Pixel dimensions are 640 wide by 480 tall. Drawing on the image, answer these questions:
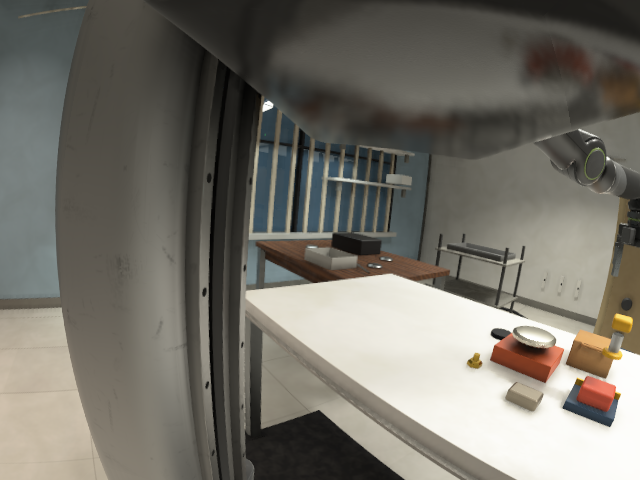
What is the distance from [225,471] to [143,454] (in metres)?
0.100

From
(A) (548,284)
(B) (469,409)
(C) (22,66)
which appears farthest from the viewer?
(A) (548,284)

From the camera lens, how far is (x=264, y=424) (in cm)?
156.6

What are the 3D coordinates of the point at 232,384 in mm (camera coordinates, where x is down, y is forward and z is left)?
(113, 236, 68)

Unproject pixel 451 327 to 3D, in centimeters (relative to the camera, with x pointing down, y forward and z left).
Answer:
(33.0, 115.3, -49.6)

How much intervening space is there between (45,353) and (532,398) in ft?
8.971

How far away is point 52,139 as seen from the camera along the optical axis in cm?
219.3

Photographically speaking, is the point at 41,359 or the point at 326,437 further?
the point at 41,359

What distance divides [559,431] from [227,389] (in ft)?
2.456

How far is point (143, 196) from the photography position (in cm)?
13.4

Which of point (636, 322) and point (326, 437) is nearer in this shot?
point (326, 437)

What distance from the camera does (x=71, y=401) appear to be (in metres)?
1.351

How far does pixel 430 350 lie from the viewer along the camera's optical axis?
0.961m

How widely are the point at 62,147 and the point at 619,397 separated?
1118 mm

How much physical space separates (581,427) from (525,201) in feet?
13.680

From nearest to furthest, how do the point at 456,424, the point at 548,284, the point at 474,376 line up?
the point at 456,424 → the point at 474,376 → the point at 548,284

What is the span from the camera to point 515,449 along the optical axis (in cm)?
49.5

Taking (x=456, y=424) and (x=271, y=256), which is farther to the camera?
(x=271, y=256)

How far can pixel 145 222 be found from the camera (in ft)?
0.449

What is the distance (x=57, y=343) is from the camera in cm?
187.0

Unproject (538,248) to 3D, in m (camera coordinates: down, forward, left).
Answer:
(0.114, 3.784, -2.934)

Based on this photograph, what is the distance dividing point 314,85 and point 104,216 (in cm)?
11.1

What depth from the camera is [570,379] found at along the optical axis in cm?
73.4
